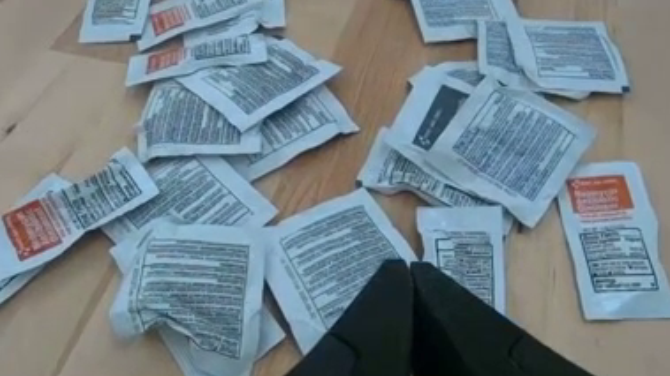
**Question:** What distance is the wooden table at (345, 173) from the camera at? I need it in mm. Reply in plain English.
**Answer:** The depth of the wooden table at (345, 173) is 225mm.

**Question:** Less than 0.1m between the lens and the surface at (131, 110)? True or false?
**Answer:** false

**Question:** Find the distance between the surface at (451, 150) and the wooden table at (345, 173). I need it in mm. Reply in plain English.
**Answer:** The vector from the surface at (451, 150) to the wooden table at (345, 173) has a length of 42mm.

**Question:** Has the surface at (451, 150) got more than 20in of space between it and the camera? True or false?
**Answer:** false

